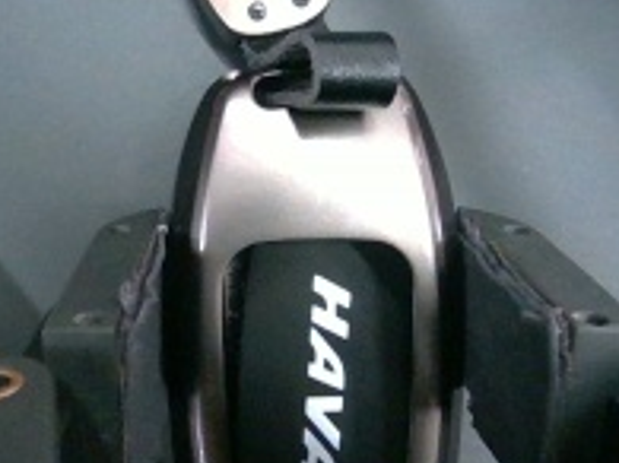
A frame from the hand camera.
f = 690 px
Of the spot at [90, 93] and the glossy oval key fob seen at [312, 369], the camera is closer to the glossy oval key fob seen at [312, 369].
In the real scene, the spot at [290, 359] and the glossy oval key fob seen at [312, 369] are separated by 3 mm, point to point.
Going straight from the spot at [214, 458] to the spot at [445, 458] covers 29 mm.
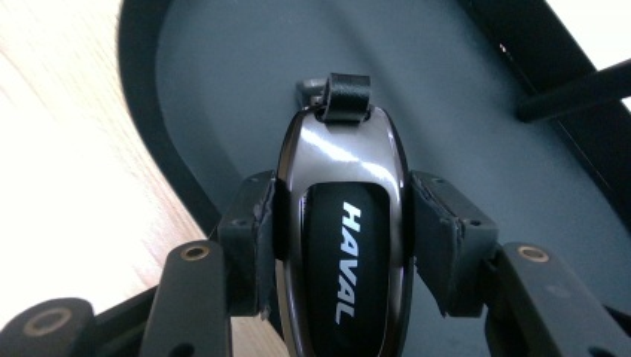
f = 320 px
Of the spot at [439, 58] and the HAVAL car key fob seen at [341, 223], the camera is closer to the HAVAL car key fob seen at [341, 223].
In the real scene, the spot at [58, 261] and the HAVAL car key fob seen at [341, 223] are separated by 137 mm, point to point.
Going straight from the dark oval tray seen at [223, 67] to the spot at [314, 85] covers 43 mm.
